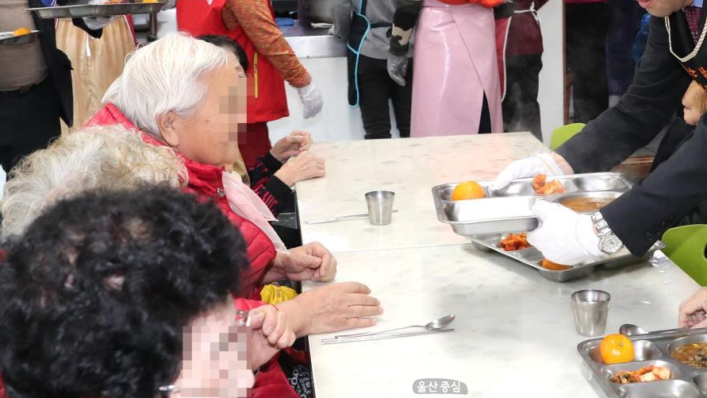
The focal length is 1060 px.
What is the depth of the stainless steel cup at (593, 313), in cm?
194.4
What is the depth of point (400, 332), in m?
2.016
